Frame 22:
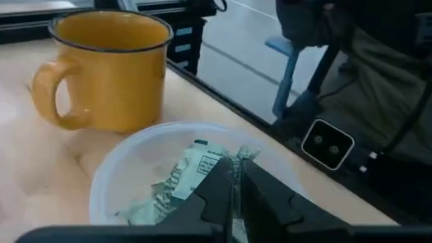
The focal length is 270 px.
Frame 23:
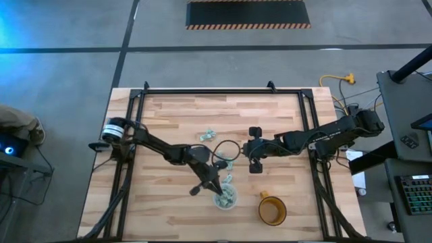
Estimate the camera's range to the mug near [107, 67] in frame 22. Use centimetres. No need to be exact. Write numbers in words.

twenty-two centimetres

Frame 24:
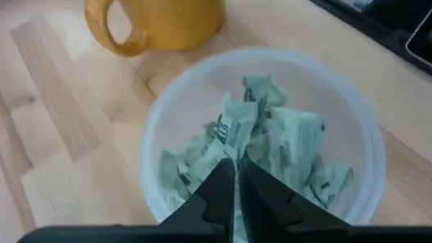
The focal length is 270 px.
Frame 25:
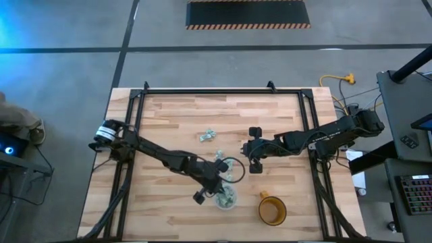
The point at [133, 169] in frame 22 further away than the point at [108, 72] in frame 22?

no

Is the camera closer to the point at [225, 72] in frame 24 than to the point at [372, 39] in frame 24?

yes

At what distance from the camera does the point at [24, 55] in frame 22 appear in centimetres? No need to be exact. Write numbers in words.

thirty-six centimetres

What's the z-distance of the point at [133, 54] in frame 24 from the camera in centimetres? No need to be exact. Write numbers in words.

twenty-four centimetres

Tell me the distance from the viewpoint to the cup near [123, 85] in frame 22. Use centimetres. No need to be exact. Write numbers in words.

twenty-four centimetres

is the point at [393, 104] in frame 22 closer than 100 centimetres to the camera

yes

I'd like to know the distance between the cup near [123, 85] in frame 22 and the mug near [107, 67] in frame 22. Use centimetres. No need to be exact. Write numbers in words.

two centimetres

